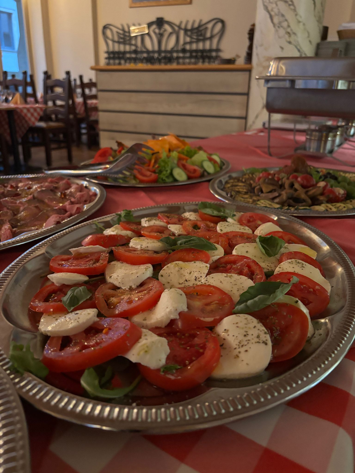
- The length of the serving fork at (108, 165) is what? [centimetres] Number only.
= 26.0
